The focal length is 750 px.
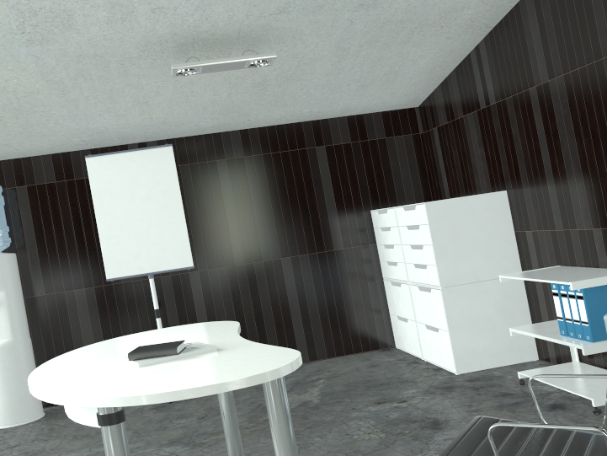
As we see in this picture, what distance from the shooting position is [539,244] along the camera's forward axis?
4878 mm

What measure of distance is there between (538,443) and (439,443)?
1.41 metres

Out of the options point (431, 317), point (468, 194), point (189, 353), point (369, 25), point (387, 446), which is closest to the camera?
point (189, 353)

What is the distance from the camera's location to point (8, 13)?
3528 mm

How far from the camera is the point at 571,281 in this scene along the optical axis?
12.7ft

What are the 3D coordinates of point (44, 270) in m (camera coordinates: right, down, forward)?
(-2.06, 0.33, 5.82)

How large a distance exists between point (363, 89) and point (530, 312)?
203 centimetres

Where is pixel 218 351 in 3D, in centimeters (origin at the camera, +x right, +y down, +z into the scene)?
(-31, 45, 273)

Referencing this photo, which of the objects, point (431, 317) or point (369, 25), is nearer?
point (369, 25)

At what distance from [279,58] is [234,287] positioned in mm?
2104

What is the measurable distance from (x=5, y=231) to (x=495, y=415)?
366 centimetres

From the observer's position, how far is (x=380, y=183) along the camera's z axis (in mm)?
6366

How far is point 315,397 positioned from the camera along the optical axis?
5.00 m

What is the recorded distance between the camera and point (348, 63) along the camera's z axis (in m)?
5.10

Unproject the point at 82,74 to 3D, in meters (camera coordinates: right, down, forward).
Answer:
(-1.34, -0.92, 4.42)

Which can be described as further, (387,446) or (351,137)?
(351,137)

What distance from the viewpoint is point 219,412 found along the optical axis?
4.94 metres

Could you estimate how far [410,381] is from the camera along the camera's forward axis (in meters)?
5.09

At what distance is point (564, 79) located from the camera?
4263mm

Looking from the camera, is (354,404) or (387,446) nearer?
(387,446)

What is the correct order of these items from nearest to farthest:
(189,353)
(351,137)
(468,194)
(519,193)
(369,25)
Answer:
(189,353)
(369,25)
(519,193)
(468,194)
(351,137)

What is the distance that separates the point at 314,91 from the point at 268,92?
0.38 meters

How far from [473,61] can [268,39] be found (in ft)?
5.42
